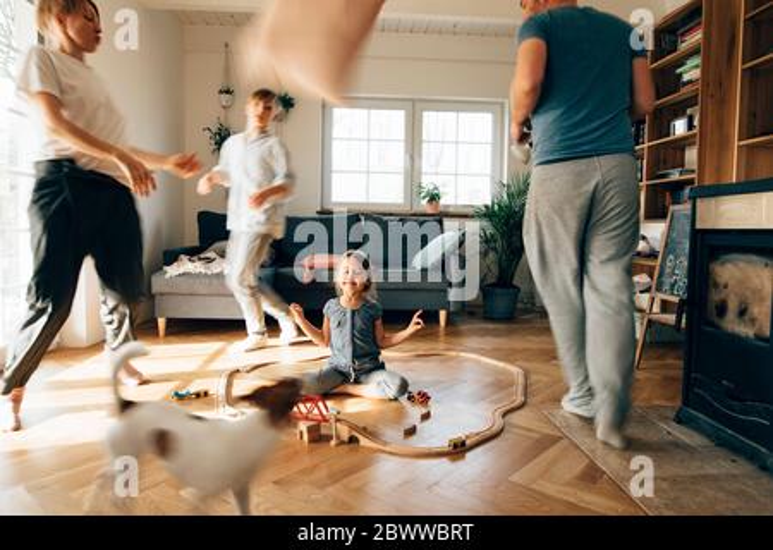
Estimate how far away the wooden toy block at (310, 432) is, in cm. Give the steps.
Edge pixels: (296, 432), (321, 432)
Physical size ~ 7.5 cm
Apparent size = 321 - 296 = 25 px
Focal length ~ 560 px
Distance from the camera = focal length * physical size / apparent size = 560 * 7.5 / 25 = 168.0 cm
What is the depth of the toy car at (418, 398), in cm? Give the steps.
Edge pixels: (406, 395), (431, 400)
Physical size ~ 9.5 cm
Apparent size = sqrt((431 - 406)**2 + (400 - 395)**2) = 25 px
Distance from the camera = focal length * physical size / apparent size = 560 * 9.5 / 25 = 212.8 cm
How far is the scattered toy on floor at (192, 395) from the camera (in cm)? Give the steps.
Edge pixels: (171, 396), (209, 392)
Physical size ~ 14.2 cm
Apparent size = sqrt((209 - 171)**2 + (396 - 392)**2) = 38 px
Distance from the camera = focal length * physical size / apparent size = 560 * 14.2 / 38 = 209.3 cm
